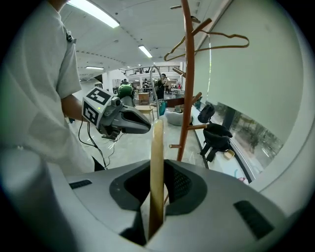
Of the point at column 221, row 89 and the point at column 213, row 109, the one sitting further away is the point at column 213, row 109.
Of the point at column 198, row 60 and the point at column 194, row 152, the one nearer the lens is the point at column 194, row 152.
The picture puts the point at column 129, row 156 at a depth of one hundred thirty centimetres.
